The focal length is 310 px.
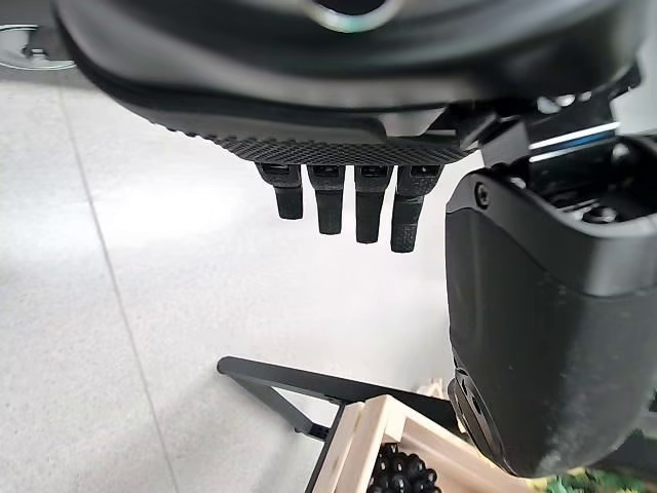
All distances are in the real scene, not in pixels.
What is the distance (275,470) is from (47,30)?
2.508 feet

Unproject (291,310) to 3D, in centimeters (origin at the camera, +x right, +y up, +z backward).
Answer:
(-12.8, -12.6, -73.4)

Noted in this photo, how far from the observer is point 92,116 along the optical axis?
0.45 metres

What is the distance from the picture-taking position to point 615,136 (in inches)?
2.02

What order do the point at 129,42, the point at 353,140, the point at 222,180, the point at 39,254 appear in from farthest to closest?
the point at 222,180 → the point at 39,254 → the point at 353,140 → the point at 129,42

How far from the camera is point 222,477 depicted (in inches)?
21.67

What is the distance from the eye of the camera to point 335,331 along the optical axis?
0.86 m

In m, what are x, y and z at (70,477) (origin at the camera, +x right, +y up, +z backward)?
(-0.352, -0.281, -0.390)

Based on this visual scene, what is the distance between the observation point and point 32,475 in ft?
1.19

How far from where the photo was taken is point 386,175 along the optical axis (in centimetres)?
11.7

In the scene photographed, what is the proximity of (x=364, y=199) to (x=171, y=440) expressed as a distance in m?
0.55

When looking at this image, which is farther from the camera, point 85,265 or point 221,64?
point 85,265

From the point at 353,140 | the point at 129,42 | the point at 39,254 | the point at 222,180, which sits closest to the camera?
the point at 129,42

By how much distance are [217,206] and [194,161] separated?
87 mm

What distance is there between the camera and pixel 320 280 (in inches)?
32.78

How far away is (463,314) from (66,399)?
531mm

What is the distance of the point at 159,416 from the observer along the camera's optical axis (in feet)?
1.58

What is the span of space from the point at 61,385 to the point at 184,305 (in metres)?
0.18

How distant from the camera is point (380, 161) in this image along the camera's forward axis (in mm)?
88

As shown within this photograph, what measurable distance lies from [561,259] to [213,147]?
0.66 meters

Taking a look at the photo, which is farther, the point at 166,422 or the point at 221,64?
the point at 166,422

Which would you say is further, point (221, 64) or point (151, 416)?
point (151, 416)

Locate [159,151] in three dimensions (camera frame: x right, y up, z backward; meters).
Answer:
(-0.309, 0.175, -0.520)
